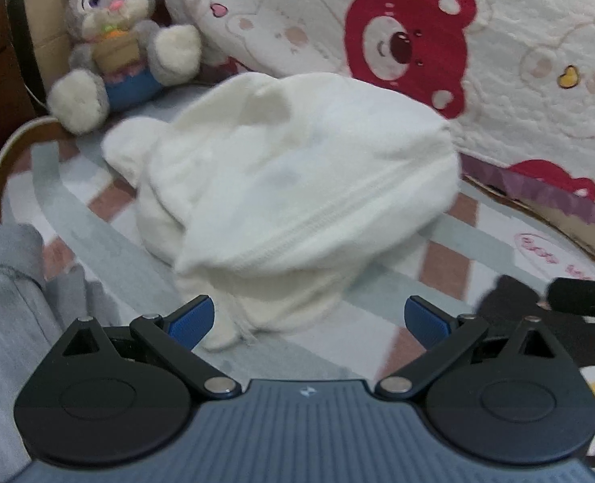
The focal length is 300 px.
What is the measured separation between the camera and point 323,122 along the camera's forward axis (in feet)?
0.842

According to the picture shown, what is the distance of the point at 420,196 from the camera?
26.0 cm

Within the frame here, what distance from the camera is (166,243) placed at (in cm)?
29.3

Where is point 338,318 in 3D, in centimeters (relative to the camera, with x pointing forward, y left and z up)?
(29.3, -4.1, -7.8)

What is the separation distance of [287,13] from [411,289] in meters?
0.457

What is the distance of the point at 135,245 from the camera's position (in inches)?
12.81

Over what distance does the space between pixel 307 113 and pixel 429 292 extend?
236 mm

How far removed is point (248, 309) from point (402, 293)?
172 millimetres

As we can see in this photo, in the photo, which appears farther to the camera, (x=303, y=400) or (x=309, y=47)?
(x=309, y=47)

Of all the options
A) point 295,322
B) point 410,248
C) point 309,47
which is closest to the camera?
point 295,322

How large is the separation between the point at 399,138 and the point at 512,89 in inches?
12.14

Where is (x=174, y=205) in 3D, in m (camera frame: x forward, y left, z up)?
(0.277, 0.121, 0.035)

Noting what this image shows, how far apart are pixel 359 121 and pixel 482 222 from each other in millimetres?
276

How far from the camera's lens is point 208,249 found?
0.708ft

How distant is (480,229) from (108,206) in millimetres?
536

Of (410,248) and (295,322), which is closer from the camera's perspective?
(295,322)

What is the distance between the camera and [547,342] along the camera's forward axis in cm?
6.5

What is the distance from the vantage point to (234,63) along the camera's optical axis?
0.481 m

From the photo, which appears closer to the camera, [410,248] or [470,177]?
[410,248]

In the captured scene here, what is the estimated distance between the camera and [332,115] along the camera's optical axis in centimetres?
26.4

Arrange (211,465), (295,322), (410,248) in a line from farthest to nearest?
(410,248), (295,322), (211,465)

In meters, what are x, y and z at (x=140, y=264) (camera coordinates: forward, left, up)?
(0.310, 0.180, -0.028)

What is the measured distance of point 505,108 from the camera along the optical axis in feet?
1.213
